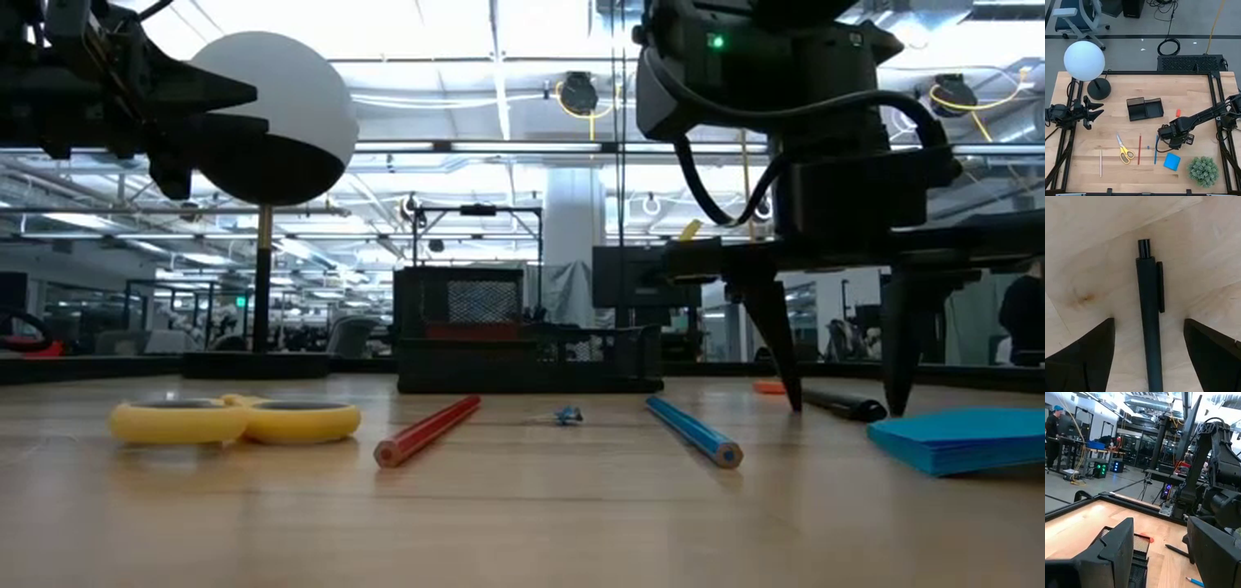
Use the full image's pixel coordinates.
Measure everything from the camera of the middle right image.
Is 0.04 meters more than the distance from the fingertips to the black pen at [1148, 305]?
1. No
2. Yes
2
